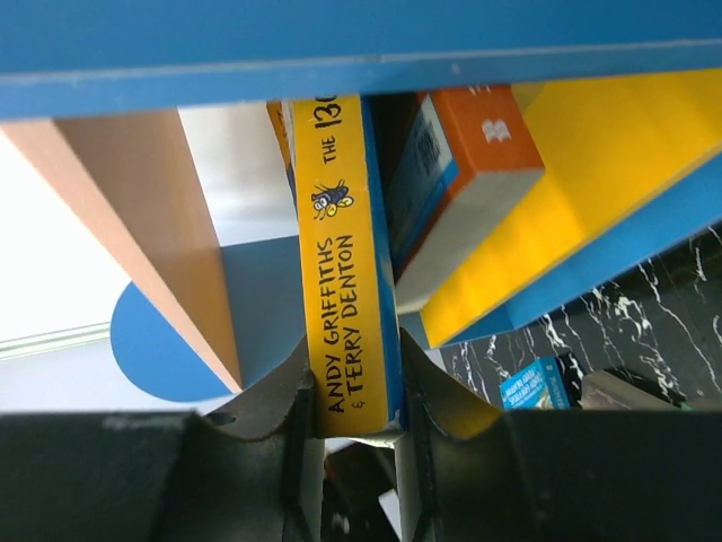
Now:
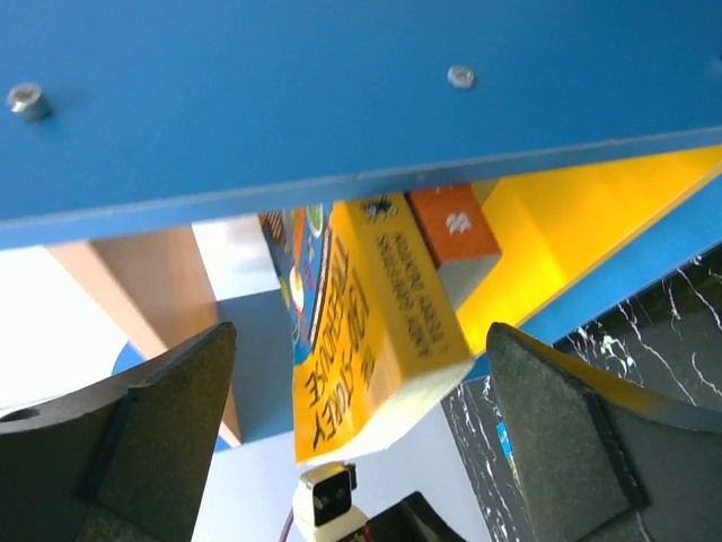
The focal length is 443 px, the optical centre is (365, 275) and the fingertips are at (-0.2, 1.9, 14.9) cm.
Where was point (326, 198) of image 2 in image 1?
[342, 85]
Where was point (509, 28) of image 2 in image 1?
out of view
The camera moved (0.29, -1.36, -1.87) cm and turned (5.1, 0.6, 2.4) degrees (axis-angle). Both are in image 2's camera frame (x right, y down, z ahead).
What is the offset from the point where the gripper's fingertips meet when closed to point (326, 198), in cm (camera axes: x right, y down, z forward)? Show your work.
In image 1: (342, 85)
Lens distortion: small
With the camera's turn undone = (342, 85) rotated by (-5.1, -0.6, -2.4) degrees = (331, 131)
Parallax in y = 131 - 198 = -67 px
Pixels from centre = 131 - 275 = -144 px
Depth = (focal length * move down - pixels from centre * move ahead) / parallax = (443 * (-1.36) - (-144) * (-1.87)) / (-67) = (-602.48 - 269.28) / (-67) = -871.76 / (-67) = 13.0 cm
Right of the camera = (x - centre x) * depth / focal length = (326 - 365) * 13.0 / 443 = -1.1 cm
Down from the camera = (y - centre y) * depth / focal length = (198 - 275) * 13.0 / 443 = -2.3 cm
Offset = (right, down, depth) - fingertips = (-1.1, -2.3, 13.0) - (-0.2, 1.9, 14.9) = (-0.9, -4.2, -1.9) cm
Would the fingertips close on that exact spot? no
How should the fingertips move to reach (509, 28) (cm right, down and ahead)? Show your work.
In image 1: out of view, so can't triangulate
Estimated depth ~ 16.9 cm
Right of the camera = (x - centre x) * depth / focal length = (509 - 365) * 16.9 / 443 = 5.5 cm
Down from the camera = (y - centre y) * depth / focal length = (28 - 275) * 16.9 / 443 = -9.4 cm
Offset = (right, down, depth) - fingertips = (5.5, -9.4, 16.9) - (-0.2, 1.9, 14.9) = (5.7, -11.3, 2.0) cm
Would the fingertips close on that exact spot? no
